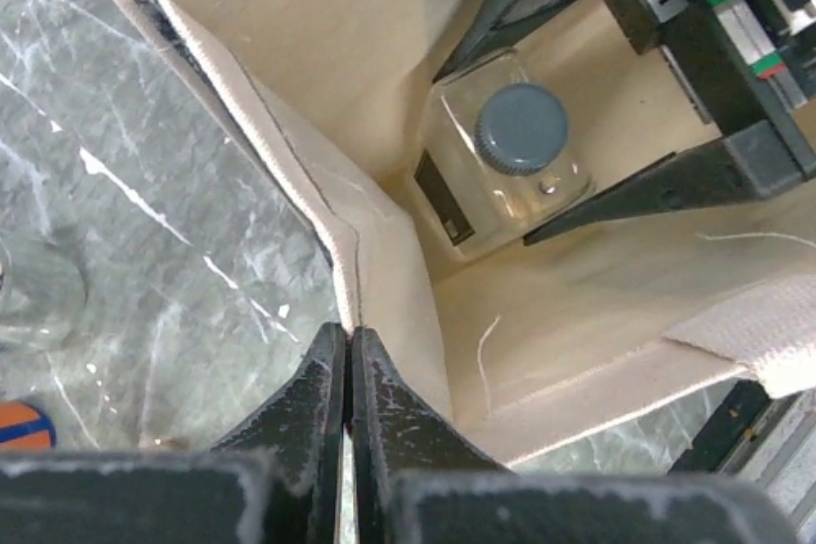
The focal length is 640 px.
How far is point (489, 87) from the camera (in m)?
0.273
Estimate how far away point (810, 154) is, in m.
0.176
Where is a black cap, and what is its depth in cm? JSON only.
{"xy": [524, 123], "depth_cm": 25.1}
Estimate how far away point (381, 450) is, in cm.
7.9
